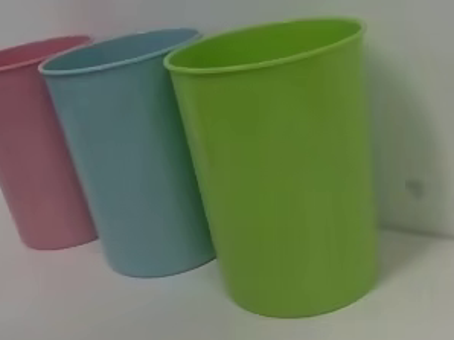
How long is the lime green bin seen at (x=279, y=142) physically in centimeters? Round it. Best guess, 27 centimetres.
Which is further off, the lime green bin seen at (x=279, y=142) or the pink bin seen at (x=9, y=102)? The pink bin, I'd say.
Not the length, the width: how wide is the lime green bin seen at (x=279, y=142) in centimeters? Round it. Just about 14 centimetres.
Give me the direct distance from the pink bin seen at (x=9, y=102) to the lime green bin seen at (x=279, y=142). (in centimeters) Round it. The distance is about 33 centimetres.
